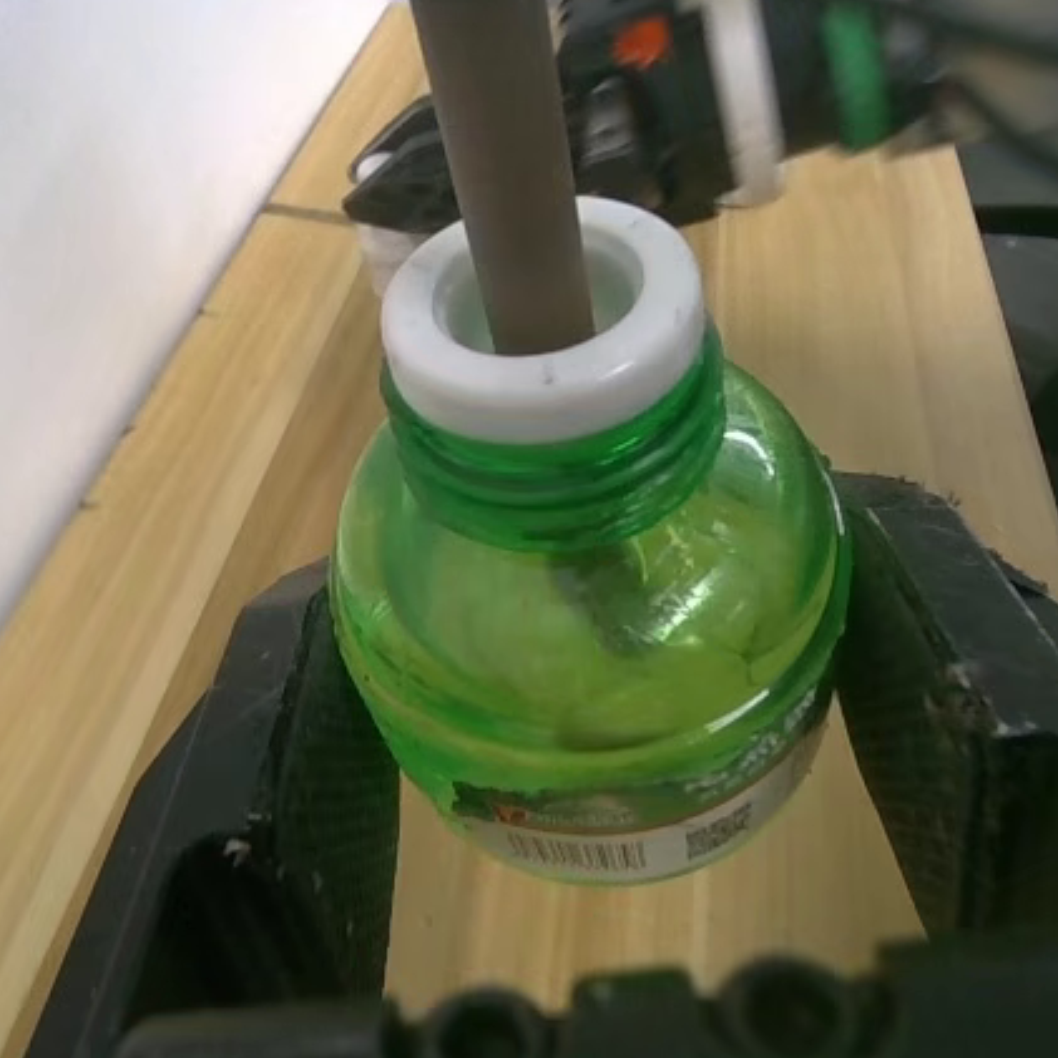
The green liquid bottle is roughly 1.6 inches across.
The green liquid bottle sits 2.8 inches from the camera.
